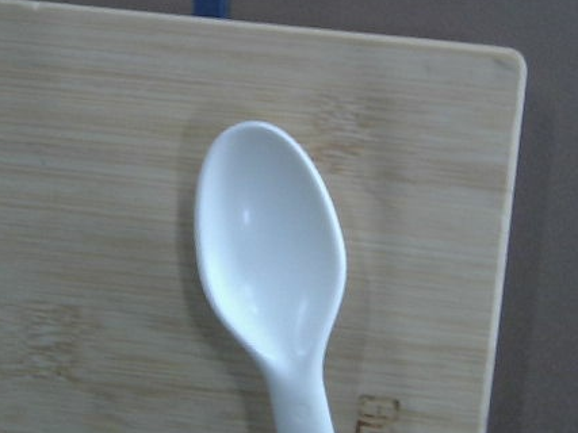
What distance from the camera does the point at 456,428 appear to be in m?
0.159

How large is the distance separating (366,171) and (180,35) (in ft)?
0.188

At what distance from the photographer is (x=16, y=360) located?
15.7cm

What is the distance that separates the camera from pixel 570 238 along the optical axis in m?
0.167

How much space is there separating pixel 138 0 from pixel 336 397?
0.114 meters

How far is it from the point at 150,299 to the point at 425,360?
0.070 meters

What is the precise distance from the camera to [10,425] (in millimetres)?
158

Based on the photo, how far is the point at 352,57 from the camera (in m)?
0.156

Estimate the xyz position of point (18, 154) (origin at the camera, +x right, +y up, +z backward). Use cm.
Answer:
(-6.8, 1.6, -15.5)

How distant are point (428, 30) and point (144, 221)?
88 millimetres

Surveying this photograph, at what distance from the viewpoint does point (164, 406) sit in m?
0.158

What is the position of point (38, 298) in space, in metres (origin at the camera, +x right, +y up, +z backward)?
(-0.063, -0.021, -0.157)

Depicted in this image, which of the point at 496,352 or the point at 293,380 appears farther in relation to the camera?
the point at 496,352

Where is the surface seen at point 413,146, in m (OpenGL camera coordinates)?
(0.031, 0.017, -0.157)

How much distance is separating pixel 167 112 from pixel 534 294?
0.105 metres

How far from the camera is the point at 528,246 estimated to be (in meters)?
0.167

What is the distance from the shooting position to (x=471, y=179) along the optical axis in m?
0.157

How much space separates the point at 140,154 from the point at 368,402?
0.084 metres

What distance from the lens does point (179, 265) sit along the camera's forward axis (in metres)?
0.157
